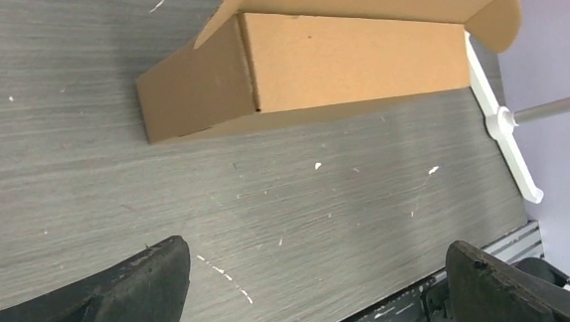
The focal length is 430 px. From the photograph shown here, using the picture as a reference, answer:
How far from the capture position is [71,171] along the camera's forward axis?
37.2 cm

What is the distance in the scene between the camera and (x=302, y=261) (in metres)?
0.49

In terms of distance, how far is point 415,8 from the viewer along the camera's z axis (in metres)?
0.35

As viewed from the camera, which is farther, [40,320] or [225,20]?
[225,20]

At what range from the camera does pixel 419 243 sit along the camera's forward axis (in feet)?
2.02

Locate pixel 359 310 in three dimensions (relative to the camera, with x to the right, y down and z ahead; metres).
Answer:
(0.096, 0.191, 0.530)

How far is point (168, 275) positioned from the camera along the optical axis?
0.13m

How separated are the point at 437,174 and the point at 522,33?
0.38m

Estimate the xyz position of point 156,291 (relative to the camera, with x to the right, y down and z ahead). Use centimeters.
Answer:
(-3.5, 3.6, 12.0)

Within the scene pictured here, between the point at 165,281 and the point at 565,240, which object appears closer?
the point at 165,281

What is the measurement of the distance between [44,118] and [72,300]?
1.063 feet

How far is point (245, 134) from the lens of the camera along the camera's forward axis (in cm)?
47.3

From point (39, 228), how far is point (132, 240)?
0.07 meters

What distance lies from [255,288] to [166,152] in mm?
166

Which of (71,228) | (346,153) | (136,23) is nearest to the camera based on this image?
(71,228)

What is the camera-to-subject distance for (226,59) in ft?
0.92

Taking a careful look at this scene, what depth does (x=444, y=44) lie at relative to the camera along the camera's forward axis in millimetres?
389

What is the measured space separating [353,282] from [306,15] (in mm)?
351

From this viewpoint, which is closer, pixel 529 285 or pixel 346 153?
pixel 529 285

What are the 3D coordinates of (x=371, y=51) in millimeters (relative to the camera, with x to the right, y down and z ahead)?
(67, -83, 329)

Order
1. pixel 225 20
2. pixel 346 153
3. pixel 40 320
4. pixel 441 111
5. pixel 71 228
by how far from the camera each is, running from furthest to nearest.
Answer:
pixel 441 111
pixel 346 153
pixel 71 228
pixel 225 20
pixel 40 320

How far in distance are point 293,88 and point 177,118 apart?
11.6 cm

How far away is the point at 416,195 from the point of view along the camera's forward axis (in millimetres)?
626
